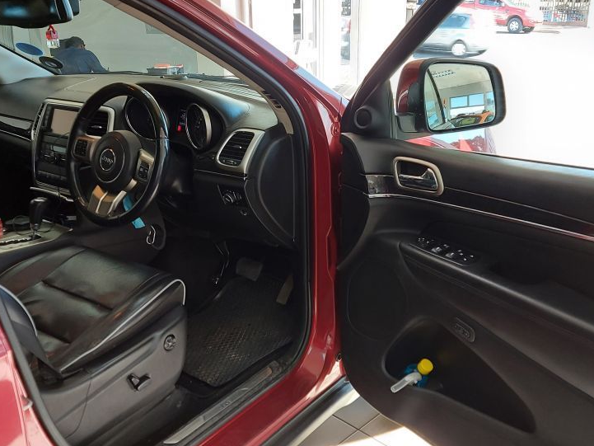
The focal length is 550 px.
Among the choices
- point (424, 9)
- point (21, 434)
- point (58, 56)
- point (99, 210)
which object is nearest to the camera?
point (21, 434)

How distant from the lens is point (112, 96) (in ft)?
5.79

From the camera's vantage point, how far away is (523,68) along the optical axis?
1.31 metres

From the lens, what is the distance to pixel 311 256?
1.56 metres

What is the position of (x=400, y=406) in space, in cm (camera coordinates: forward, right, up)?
(142, 27, -47)

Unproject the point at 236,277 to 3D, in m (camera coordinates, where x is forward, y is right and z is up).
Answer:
(2.27, -0.25, -0.23)

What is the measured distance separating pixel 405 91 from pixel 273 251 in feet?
3.26

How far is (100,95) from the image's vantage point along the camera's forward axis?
1800mm

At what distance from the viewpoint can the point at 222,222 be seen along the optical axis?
6.48 feet

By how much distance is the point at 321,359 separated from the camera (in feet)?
5.37

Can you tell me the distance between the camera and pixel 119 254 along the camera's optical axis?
219 centimetres

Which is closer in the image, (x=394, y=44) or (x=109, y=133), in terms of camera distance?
(x=394, y=44)

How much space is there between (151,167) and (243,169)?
0.90 ft

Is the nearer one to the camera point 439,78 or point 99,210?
point 439,78

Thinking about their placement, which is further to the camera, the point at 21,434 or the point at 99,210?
the point at 99,210

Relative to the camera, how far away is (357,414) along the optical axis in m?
1.98

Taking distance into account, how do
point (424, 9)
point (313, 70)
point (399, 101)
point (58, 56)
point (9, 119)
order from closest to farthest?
point (424, 9) < point (399, 101) < point (9, 119) < point (58, 56) < point (313, 70)

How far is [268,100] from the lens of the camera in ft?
4.93

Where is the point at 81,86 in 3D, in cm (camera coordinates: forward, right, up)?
(242, -96, 61)

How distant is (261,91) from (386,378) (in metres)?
0.84

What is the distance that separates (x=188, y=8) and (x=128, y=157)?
599 mm

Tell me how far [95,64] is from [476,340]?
2.82 metres

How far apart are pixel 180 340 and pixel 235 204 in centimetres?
50
